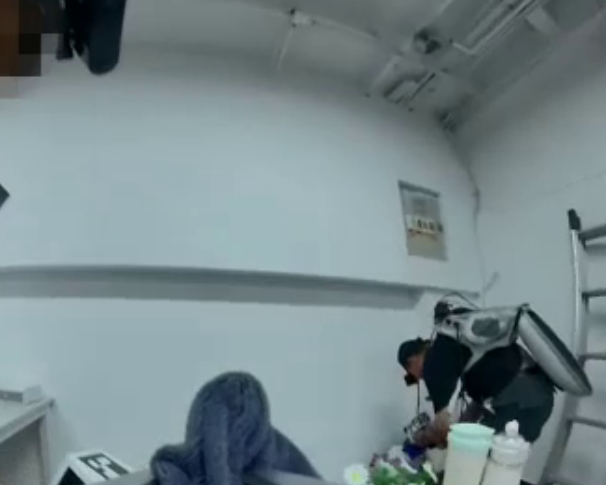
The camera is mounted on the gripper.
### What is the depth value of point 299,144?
The camera is 1.98 meters from point 299,144.

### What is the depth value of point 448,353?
The camera is 1.34 meters from point 448,353.

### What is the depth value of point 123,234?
The camera is 1.32 meters from point 123,234.

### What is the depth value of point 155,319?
The camera is 1.34 meters from point 155,319.

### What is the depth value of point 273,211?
The camera is 1.72 meters from point 273,211.

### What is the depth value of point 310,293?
The camera is 1.80 meters from point 310,293.

